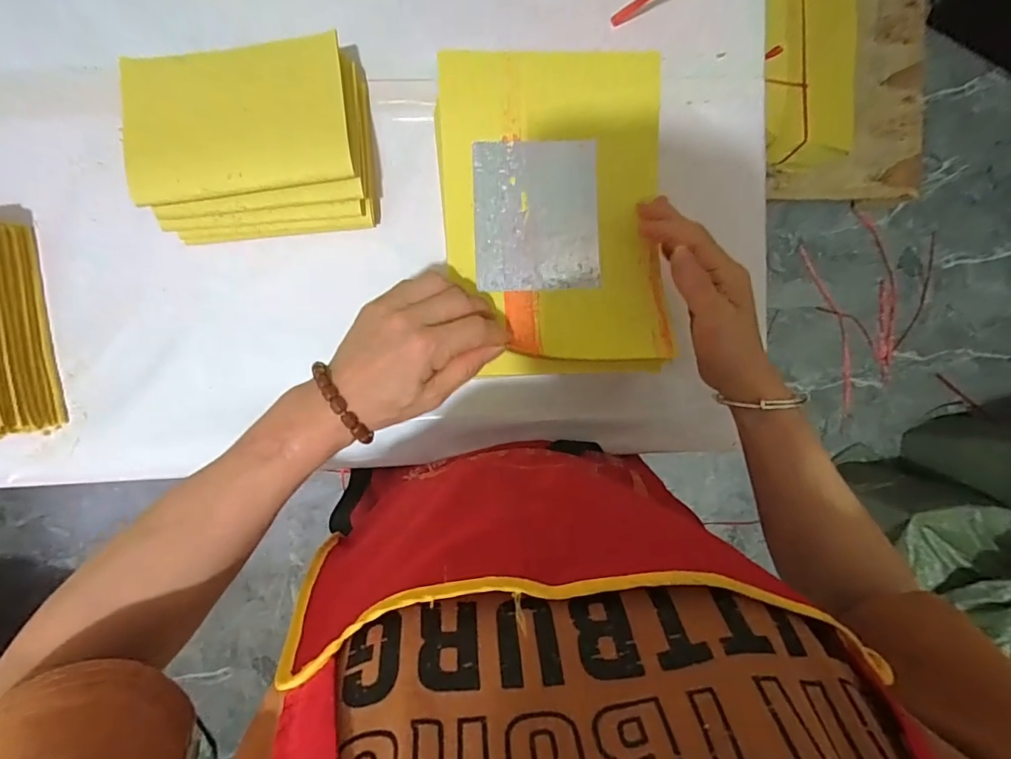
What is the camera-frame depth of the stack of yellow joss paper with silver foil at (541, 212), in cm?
34.6
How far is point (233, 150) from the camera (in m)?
0.34
